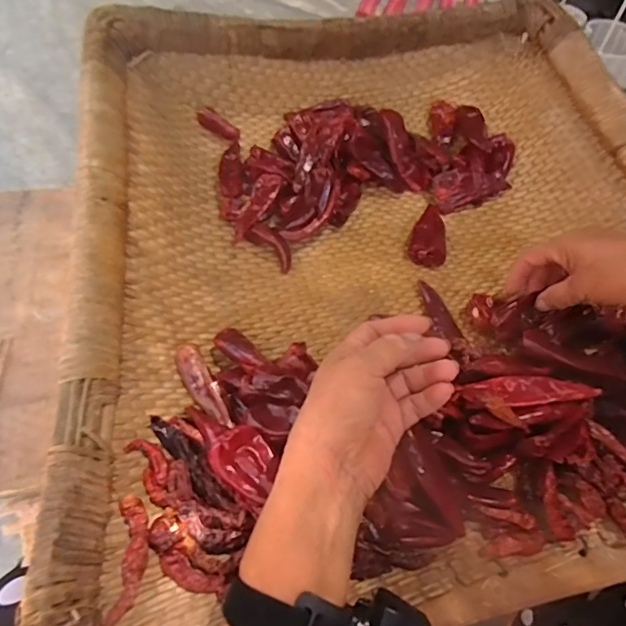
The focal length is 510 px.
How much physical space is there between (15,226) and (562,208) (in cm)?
60.3

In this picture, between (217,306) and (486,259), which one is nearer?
(217,306)

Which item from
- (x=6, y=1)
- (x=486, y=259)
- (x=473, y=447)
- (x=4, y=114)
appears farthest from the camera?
(x=6, y=1)

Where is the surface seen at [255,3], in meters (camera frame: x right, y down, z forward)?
(-0.206, -1.111, 1.839)

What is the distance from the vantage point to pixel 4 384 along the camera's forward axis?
1.439 ft

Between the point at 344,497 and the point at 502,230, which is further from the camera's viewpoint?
the point at 502,230

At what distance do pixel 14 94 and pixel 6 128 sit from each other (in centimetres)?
16.4

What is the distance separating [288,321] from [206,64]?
31.6 centimetres

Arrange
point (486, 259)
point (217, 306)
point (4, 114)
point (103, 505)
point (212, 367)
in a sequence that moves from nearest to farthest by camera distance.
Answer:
point (103, 505) < point (212, 367) < point (217, 306) < point (486, 259) < point (4, 114)

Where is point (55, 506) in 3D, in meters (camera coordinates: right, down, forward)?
(-0.153, 0.115, 0.304)

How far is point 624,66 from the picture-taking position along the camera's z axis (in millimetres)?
1607

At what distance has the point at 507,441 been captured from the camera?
0.381 metres

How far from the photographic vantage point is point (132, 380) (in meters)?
0.396

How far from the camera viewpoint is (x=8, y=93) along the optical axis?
1.452 meters

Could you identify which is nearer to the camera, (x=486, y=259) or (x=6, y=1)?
(x=486, y=259)

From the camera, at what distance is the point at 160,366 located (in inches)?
16.60

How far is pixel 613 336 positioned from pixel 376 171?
28.9 centimetres

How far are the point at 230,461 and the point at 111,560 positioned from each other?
91 mm

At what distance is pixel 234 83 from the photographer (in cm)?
59.7

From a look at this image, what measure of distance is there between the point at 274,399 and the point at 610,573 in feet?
0.843

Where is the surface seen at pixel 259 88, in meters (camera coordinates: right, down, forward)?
(-0.063, -0.266, 0.605)

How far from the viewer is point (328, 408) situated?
28.1 cm

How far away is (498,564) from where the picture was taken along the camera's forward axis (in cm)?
34.3
